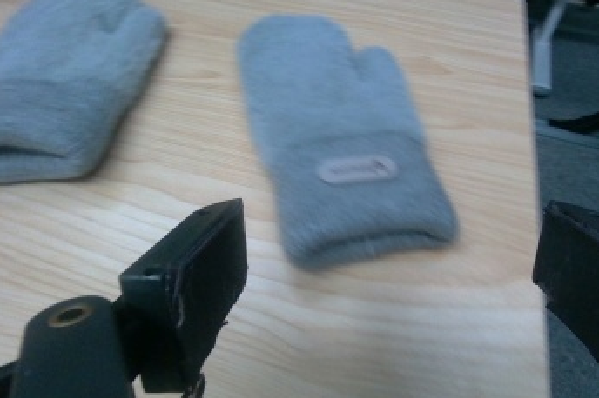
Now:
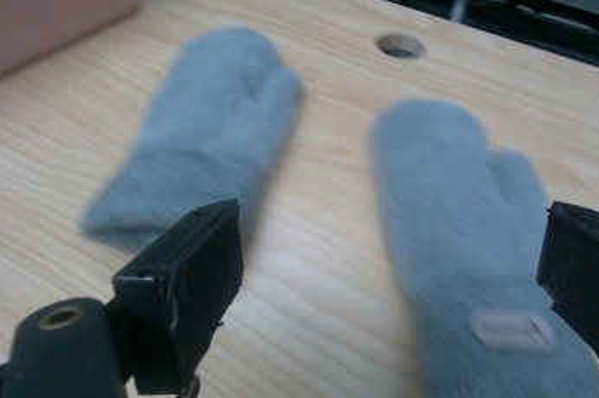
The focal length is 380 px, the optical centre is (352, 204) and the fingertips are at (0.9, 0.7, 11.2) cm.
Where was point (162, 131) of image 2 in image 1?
[2, 66]
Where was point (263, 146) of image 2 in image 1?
[119, 71]
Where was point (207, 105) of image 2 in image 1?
[53, 40]
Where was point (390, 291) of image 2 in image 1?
[259, 177]
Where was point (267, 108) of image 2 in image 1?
[123, 38]
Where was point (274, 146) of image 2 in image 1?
[134, 72]
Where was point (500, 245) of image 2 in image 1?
[352, 112]
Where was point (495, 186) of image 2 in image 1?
[353, 73]
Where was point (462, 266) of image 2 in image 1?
[312, 130]
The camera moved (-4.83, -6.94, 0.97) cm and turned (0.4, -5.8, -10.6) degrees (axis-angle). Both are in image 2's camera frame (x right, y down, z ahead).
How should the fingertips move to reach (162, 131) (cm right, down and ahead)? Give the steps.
Same point in image 1: (2, 66)
Lens distortion: small
Corrected for the turn = (2, 66) rotated by (-0.4, 5.8, 10.6) degrees = (95, 26)
Shift in y = 26 − 131 = -105 px
Pixels from centre = 26 − 204 = -178 px
Depth = (focal length × move down − pixels from centre × move ahead) ÷ shift = (380 × (-6.94) − (-178) × 0.97) ÷ (-105) = (-2637.2 − (-172.66)) ÷ (-105) = -2464.54 ÷ (-105) = 23.5 cm
Right of the camera = (x − centre x) × depth ÷ focal length = (162 − 352) × 23.5 ÷ 380 = -11.8 cm
Down from the camera = (y − centre y) × depth ÷ focal length = (131 − 204) × 23.5 ÷ 380 = -4.5 cm
From the fingertips = (right, down, depth) − fingertips = (-11.8, -4.5, 23.5) − (0.9, 0.7, 11.2) = (-12.7, -5.2, 12.3) cm
Between the fingers? no
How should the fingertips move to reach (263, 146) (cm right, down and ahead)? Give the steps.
Same point in image 1: (119, 71)
Lens distortion: small
Corrected for the turn = (119, 71) rotated by (-0.4, 5.8, 10.6) degrees = (195, 46)
Shift in y = 46 − 146 = -100 px
Pixels from centre = 46 − 204 = -158 px
Depth = (focal length × move down − pixels from centre × move ahead) ÷ shift = (380 × (-6.94) − (-158) × 0.97) ÷ (-100) = (-2637.2 − (-153.26)) ÷ (-100) = -2483.94 ÷ (-100) = 24.8 cm
Right of the camera = (x − centre x) × depth ÷ focal length = (263 − 352) × 24.8 ÷ 380 = -5.8 cm
Down from the camera = (y − centre y) × depth ÷ focal length = (146 − 204) × 24.8 ÷ 380 = -3.8 cm
From the fingertips = (right, down, depth) − fingertips = (-5.8, -3.8, 24.8) − (0.9, 0.7, 11.2) = (-6.7, -4.5, 13.6) cm
Between the fingers? no
